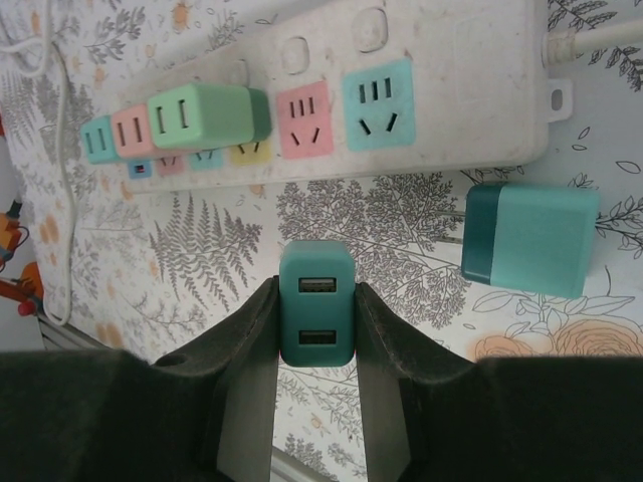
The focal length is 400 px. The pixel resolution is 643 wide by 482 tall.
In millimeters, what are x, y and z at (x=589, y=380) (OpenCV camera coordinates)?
(23, 12, 34)

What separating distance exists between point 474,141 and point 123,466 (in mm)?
147

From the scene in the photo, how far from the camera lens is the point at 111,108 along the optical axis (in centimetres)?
36.6

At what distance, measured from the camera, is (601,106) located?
14.7cm

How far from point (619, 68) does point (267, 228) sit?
7.99 inches

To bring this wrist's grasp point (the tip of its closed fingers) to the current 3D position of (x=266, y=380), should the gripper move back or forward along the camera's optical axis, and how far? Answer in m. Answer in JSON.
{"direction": "back", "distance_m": 0.057}

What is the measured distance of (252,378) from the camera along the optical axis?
0.07m

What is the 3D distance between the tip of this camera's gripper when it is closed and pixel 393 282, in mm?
82

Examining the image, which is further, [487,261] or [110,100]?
[110,100]

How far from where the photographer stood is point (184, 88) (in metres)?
0.17

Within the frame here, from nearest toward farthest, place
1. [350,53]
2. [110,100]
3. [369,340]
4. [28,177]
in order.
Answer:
[369,340], [350,53], [110,100], [28,177]

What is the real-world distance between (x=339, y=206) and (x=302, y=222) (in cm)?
3.1

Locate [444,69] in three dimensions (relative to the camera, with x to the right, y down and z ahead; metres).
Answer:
(0.046, -0.064, 0.148)

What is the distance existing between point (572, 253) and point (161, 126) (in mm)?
185

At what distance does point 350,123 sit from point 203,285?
217 millimetres

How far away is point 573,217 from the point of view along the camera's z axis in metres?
0.14

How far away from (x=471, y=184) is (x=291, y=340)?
111 mm

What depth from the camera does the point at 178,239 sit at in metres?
0.34

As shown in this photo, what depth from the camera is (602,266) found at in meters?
0.16

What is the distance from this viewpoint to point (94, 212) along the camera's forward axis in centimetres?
43.8

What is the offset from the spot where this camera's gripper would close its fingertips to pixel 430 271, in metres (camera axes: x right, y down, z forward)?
(0.057, -0.002, 0.056)

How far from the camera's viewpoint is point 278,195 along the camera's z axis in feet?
0.85

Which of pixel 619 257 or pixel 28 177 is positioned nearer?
pixel 619 257

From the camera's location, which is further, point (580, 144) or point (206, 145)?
point (206, 145)

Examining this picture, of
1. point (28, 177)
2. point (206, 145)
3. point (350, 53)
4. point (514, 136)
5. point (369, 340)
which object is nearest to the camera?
point (369, 340)

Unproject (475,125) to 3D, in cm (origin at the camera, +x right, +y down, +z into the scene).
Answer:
(5.6, -4.2, 14.6)

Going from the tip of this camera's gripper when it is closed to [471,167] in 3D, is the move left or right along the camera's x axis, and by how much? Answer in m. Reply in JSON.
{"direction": "right", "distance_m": 0.059}
